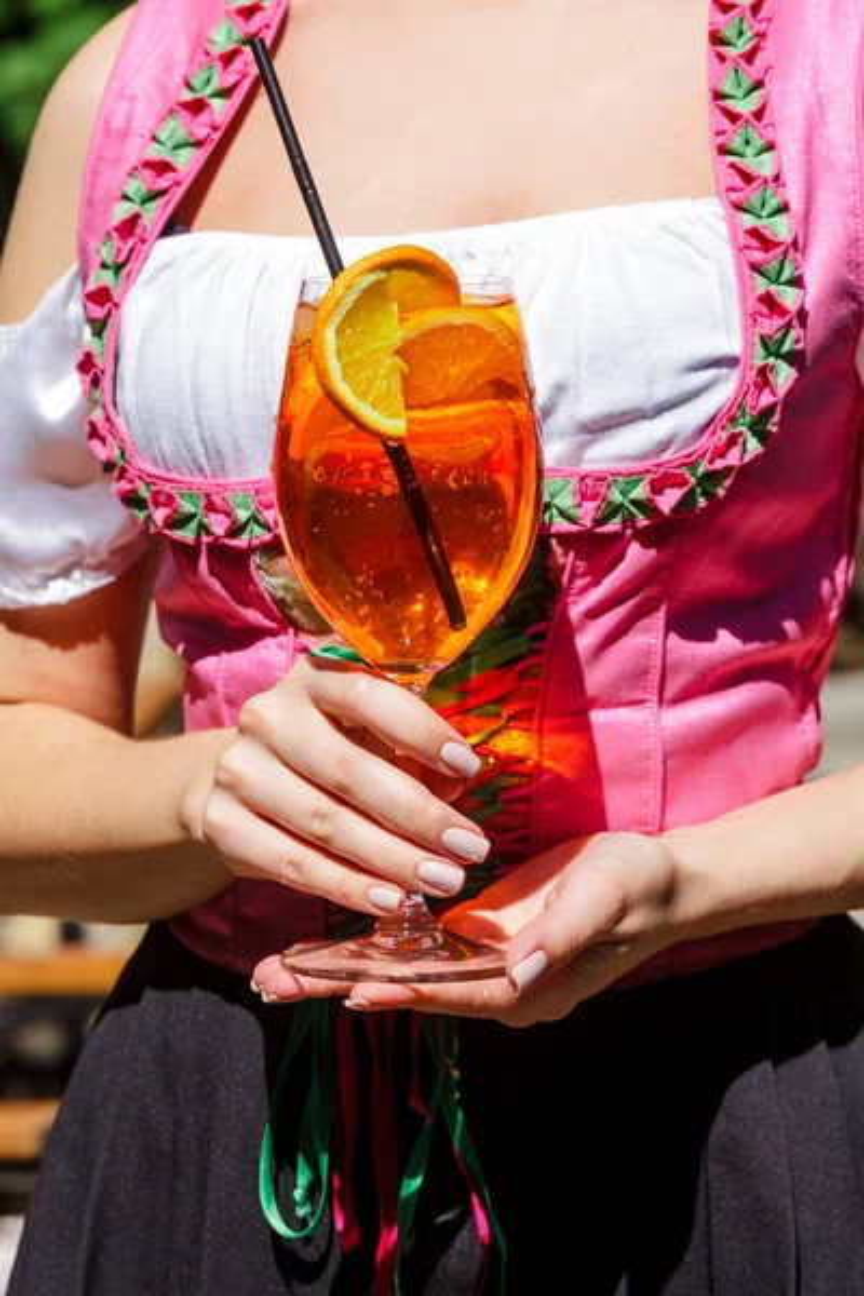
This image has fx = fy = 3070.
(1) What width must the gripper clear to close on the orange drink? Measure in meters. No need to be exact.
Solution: 0.09
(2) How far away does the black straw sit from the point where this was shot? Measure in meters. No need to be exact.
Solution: 1.01
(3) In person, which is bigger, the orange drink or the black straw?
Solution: black straw
